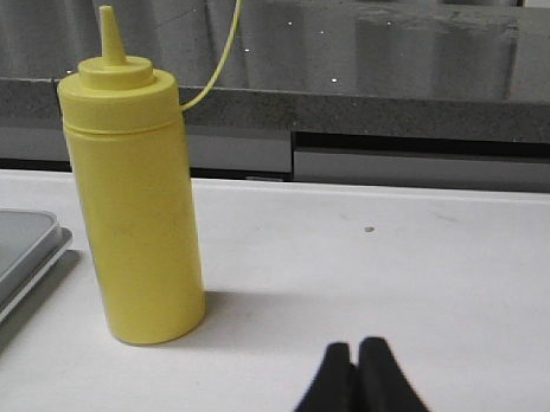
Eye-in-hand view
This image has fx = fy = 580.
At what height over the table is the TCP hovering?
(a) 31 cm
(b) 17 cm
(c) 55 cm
b

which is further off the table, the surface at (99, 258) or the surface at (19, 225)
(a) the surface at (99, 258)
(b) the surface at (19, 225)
a

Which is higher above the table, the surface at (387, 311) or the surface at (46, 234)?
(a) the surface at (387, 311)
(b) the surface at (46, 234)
b

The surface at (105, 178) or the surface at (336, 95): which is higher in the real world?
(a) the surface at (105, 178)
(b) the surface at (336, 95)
a

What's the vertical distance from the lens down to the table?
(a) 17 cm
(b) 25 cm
b

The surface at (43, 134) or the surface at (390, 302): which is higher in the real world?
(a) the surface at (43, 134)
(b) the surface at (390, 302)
a

